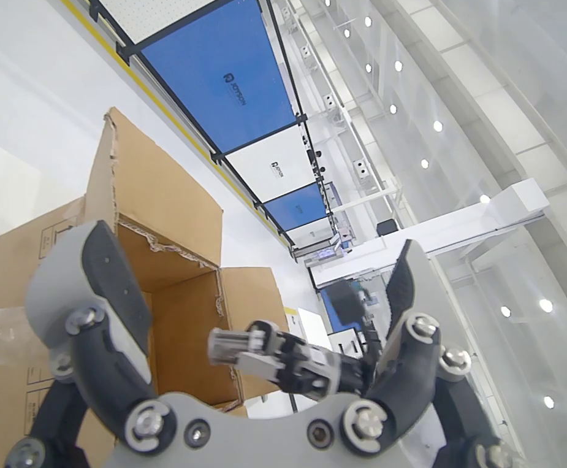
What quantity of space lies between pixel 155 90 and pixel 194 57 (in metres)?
0.43

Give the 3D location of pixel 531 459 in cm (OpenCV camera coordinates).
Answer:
(471.2, 428.1, 544.5)

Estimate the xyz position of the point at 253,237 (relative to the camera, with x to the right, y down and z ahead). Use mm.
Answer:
(-390, 46, 3841)

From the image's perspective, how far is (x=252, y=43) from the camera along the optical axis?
7.254 ft

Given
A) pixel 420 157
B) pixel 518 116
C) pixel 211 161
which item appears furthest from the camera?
pixel 420 157

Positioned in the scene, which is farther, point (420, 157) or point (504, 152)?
point (420, 157)

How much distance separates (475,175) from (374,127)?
8.668ft

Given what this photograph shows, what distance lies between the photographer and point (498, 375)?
583.3 centimetres

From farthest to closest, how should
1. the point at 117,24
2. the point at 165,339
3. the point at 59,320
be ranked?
1. the point at 117,24
2. the point at 165,339
3. the point at 59,320

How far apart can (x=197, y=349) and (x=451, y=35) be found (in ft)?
22.79

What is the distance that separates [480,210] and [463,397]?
6.12 m

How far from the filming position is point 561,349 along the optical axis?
5.19 meters

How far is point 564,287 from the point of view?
5048 mm

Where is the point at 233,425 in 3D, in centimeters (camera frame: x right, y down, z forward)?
(-1.0, 4.0, 6.1)

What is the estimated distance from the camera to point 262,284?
582 millimetres

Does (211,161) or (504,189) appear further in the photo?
(504,189)

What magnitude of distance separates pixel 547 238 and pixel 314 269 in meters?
4.09

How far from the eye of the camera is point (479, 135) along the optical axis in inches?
214.03

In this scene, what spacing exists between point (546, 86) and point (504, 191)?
5.489 ft

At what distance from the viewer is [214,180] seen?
3085 mm

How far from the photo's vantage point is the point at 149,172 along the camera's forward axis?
385 mm

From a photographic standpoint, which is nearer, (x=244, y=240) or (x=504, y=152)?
(x=244, y=240)

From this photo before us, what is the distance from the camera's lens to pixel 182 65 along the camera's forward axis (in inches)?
86.28
